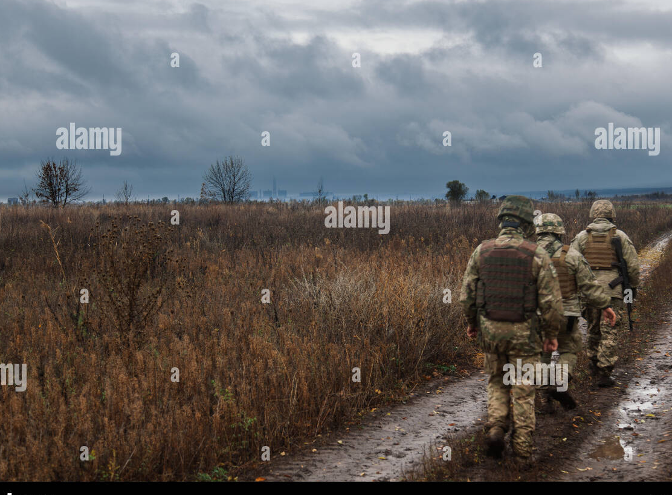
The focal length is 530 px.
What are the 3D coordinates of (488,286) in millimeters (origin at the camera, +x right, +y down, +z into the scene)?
(1383, 353, 4726)

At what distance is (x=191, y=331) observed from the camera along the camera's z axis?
301 inches

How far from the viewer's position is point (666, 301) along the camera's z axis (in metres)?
12.1

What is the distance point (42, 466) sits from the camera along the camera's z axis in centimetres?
420

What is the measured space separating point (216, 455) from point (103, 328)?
3.73m

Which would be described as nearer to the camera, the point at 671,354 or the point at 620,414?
the point at 620,414

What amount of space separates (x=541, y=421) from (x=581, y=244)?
2.83 m

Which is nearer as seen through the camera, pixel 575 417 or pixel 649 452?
pixel 649 452

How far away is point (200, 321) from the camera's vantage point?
793cm

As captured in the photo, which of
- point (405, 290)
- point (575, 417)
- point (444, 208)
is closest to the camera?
point (575, 417)

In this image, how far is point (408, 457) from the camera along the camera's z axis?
4856 millimetres

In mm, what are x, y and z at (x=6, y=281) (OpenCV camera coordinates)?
(-6831, 697, 11256)

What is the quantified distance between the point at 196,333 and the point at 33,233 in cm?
1046

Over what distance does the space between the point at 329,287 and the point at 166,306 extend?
2.82 meters

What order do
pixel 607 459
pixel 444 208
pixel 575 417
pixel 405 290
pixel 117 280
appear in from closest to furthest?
pixel 607 459 < pixel 575 417 < pixel 117 280 < pixel 405 290 < pixel 444 208

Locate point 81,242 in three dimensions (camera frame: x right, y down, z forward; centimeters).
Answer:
(-713, -14, 1508)

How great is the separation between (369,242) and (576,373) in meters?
10.4

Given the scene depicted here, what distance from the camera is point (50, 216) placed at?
17991mm

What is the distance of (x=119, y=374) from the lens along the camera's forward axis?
224 inches

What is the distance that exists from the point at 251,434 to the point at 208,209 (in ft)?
60.6

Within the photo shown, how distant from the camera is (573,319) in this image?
6.03 metres

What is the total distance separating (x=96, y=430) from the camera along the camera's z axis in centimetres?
485

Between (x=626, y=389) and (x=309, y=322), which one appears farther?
(x=309, y=322)
